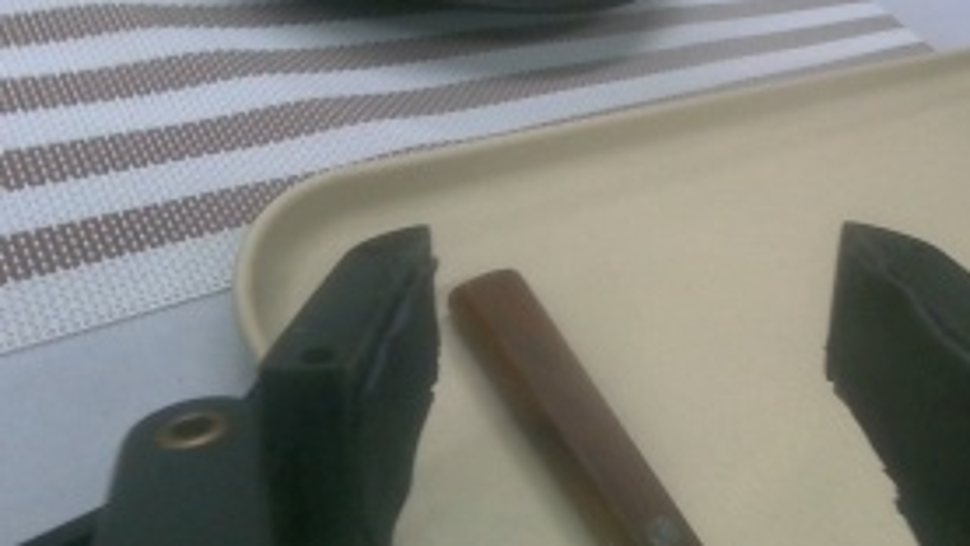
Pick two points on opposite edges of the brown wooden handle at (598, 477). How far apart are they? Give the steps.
Real span: about 1.4 cm
Opposite edges: (573, 495), (637, 452)
Span in pixels = sqrt((637 - 573)^2 + (495 - 452)^2) = 77 px
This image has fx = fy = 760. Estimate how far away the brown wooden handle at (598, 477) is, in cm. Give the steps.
Depth = focal length * real span / span in pixels = 760 * 1.4 / 77 = 13.8 cm
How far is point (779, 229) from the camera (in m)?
0.22
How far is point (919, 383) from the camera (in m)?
0.08
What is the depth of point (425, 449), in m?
0.14
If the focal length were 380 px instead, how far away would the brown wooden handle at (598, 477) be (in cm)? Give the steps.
Depth = focal length * real span / span in pixels = 380 * 1.4 / 77 = 6.9 cm
